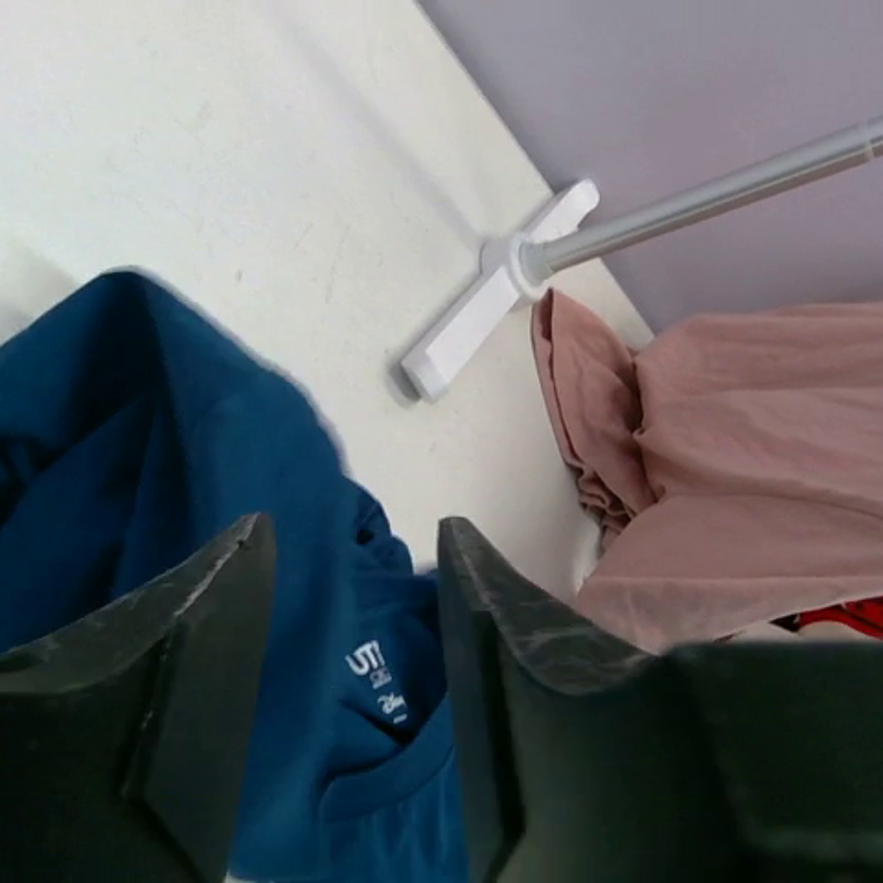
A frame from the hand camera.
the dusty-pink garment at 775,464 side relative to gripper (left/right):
right
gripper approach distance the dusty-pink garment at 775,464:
0.214 meters
